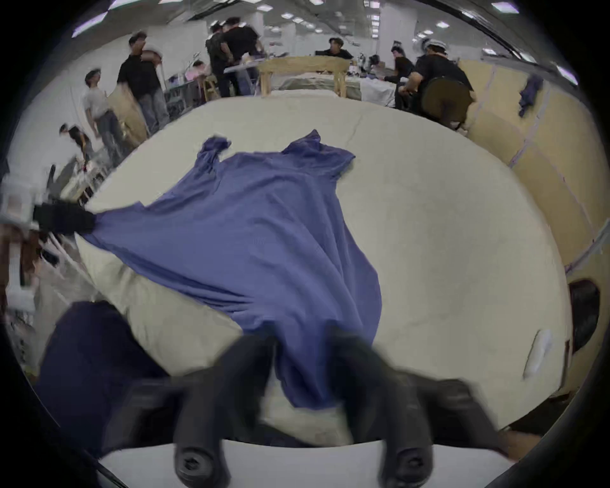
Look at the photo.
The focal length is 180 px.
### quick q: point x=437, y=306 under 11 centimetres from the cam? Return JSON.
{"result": false}

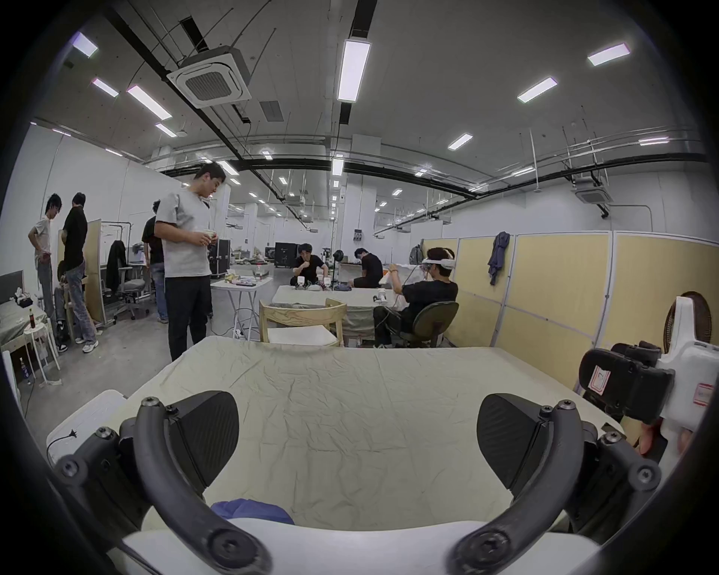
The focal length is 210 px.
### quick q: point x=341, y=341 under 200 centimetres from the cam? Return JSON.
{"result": true}

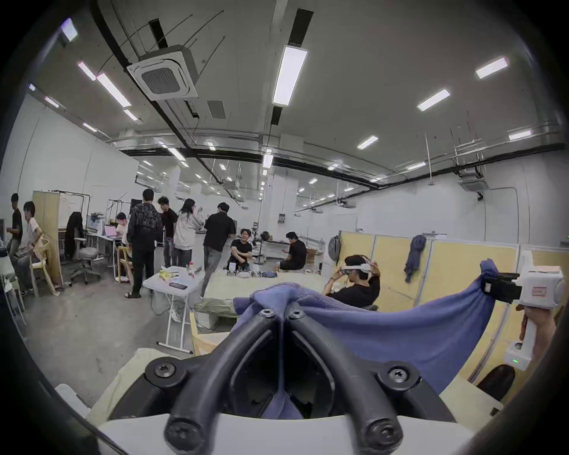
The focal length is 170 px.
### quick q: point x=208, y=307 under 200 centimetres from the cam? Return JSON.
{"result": true}

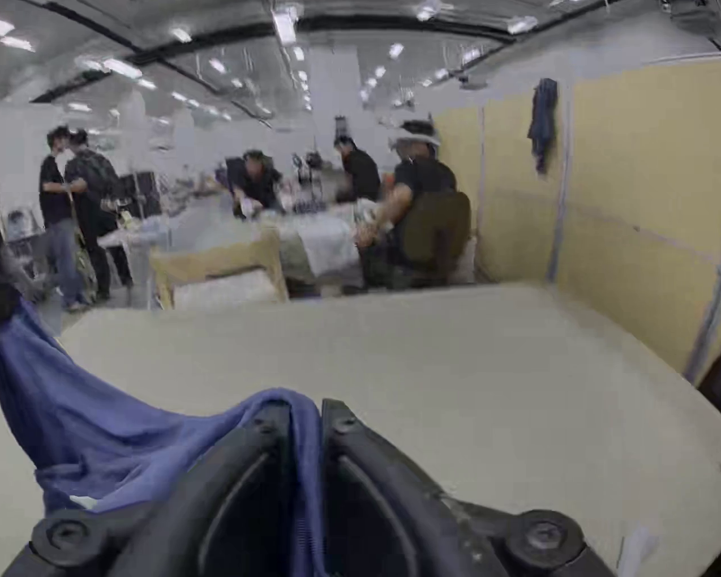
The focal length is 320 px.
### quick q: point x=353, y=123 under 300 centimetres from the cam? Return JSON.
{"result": false}

